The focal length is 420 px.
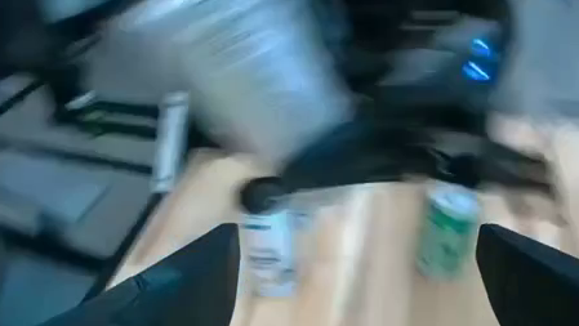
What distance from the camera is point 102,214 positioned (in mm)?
633

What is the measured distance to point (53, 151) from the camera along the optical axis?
752mm

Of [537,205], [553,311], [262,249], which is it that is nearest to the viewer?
[553,311]

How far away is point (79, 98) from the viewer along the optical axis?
2.490 ft

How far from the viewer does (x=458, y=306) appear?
479mm

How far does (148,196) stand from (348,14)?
0.498 meters

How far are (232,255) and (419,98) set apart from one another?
0.509 feet

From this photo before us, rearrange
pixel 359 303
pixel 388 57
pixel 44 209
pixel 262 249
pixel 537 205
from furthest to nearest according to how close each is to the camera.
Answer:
pixel 44 209 → pixel 537 205 → pixel 359 303 → pixel 262 249 → pixel 388 57

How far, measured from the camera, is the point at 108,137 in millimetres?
771

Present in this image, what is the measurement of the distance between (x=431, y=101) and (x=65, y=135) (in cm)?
72.9

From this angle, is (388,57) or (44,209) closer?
(388,57)

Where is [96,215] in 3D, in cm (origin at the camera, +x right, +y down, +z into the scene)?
(-27.8, 7.7, 63.2)

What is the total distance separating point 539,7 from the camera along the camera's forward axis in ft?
9.728

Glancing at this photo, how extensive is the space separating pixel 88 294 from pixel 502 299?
0.546 meters

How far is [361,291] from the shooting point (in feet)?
1.656

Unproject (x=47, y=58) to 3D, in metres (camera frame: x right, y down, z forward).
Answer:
(-0.387, -0.167, 0.712)

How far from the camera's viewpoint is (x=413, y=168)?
0.744ft

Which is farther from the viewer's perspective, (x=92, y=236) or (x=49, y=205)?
(x=49, y=205)

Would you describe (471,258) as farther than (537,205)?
No

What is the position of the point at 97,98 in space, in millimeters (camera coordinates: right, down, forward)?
(-344, -116, 793)

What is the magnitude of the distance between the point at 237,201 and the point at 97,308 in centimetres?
35.4

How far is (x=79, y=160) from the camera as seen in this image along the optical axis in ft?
2.396

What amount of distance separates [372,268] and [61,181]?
1.657ft
